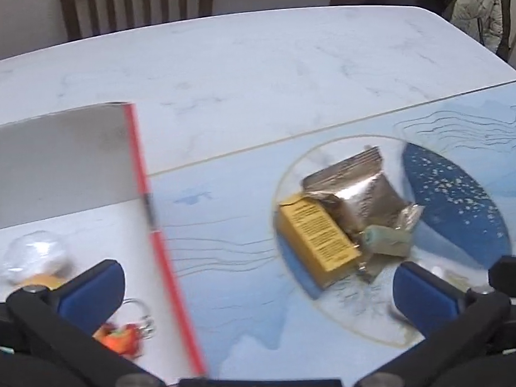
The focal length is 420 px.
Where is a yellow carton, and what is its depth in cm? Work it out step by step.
Pixel: (308, 229)
Edge pixels: (295, 253), (336, 223)
Apparent size = √((336 - 295)² + (253 - 223)²) = 51 px
Real size ≈ 3.9 cm
Distance from the camera = focal length · real size / apparent size = 420 · 3.9 / 51 = 32.1 cm
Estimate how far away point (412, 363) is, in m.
0.063
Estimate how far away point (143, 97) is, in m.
0.466
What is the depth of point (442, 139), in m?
0.457
